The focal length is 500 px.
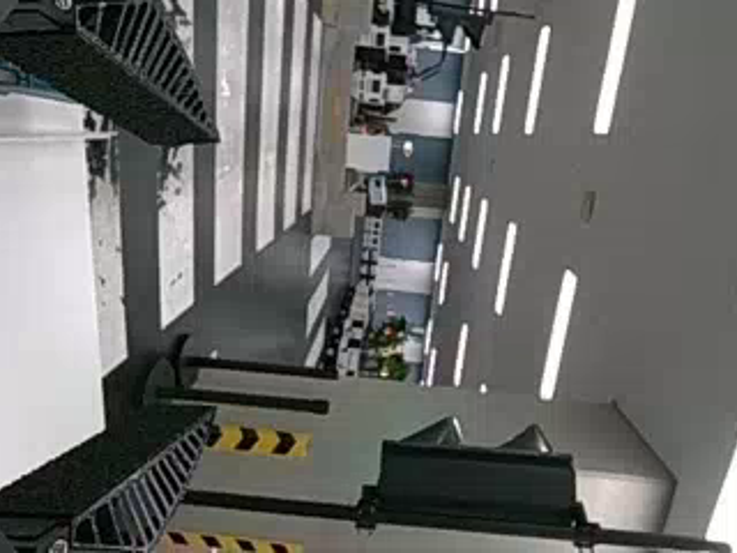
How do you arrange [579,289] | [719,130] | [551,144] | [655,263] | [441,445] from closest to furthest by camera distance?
[441,445] < [719,130] < [655,263] < [579,289] < [551,144]

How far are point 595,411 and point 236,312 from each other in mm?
2621

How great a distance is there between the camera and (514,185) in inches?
260.76

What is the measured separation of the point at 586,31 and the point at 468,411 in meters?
3.723

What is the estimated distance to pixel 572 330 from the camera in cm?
404.1

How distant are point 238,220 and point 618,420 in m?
2.864

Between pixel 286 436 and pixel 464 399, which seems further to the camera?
pixel 464 399

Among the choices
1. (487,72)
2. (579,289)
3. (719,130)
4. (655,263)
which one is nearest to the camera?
(719,130)

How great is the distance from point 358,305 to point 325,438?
9.719 metres

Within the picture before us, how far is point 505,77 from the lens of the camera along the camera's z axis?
7976 millimetres

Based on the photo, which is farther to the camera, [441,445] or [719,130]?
[719,130]

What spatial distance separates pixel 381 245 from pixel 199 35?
1241.4 cm

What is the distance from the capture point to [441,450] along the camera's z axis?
1.811 m

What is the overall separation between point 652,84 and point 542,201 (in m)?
2.221

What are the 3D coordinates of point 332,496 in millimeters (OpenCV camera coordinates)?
(-182, 1149, 2614)

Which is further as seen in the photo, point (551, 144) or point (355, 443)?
point (551, 144)

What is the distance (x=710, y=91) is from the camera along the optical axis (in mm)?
2481

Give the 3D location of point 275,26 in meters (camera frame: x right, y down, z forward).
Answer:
(-0.734, -1.986, 3.982)

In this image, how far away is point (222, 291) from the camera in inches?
137.06

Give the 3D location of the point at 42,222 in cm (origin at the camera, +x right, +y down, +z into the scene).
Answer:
(-35.5, -5.9, 56.3)

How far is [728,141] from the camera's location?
228.9 cm

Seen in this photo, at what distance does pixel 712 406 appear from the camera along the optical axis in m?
2.223

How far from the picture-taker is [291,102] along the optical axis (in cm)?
477.8
